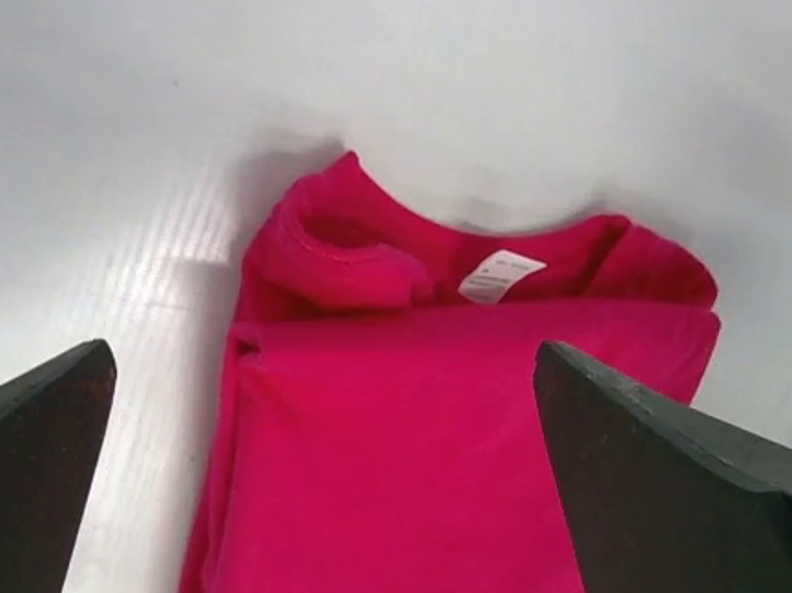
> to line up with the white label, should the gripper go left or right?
right
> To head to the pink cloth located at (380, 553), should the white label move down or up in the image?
down
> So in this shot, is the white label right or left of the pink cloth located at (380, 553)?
right
